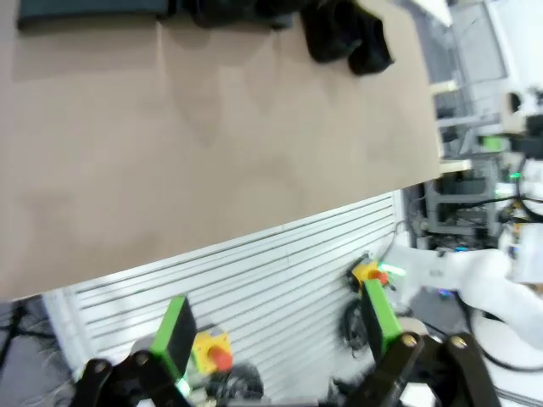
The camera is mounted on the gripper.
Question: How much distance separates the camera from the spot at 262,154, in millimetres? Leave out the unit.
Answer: 518

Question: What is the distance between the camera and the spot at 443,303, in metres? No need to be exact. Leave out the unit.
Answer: 2.85

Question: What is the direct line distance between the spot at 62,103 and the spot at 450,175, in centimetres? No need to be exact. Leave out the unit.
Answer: 276

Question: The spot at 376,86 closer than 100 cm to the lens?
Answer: yes

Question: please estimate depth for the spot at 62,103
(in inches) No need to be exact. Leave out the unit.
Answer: 13

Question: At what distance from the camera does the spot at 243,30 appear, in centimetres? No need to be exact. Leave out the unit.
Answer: 48

